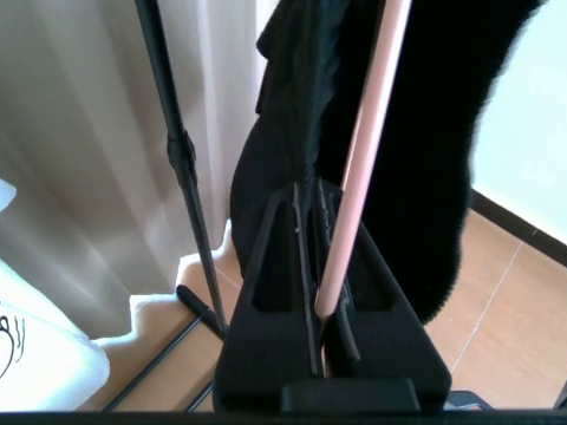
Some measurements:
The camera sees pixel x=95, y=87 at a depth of 58 cm.
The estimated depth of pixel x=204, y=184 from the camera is 103 cm.
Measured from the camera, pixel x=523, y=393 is 115 cm away.
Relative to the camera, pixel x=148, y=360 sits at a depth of 115 cm.
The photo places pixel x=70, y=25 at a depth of 49 cm.
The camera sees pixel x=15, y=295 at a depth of 56 cm.
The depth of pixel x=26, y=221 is 61 cm.
